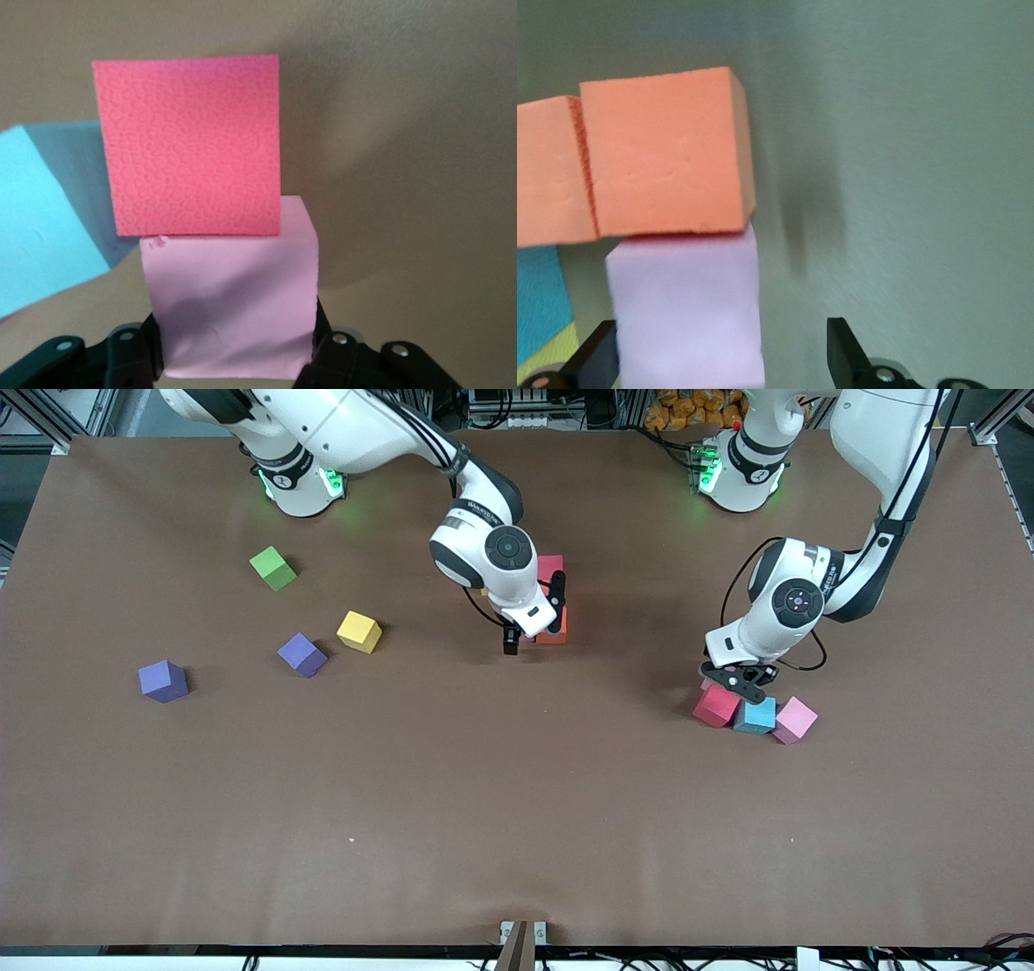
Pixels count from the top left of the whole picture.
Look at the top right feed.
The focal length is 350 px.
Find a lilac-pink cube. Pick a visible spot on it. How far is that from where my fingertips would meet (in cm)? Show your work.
Where the fingertips would meet: at (725, 322), depth ~ 16.4 cm
Lilac-pink cube: at (684, 325), depth ~ 13.9 cm
Forward = object depth - fingertip depth = 13.9 - 16.4 = -2.5 cm
Right of the fingertips ~ -1.5 cm
Down from the fingertips ~ -0.8 cm
Straight-line distance = sqrt(forward**2 + right**2 + down**2) = sqrt((-2.5)**2 + (-1.5)**2 + (-0.8)**2) = 3.0 cm
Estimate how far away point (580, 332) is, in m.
0.215
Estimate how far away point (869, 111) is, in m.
0.178
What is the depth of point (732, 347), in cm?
14.0
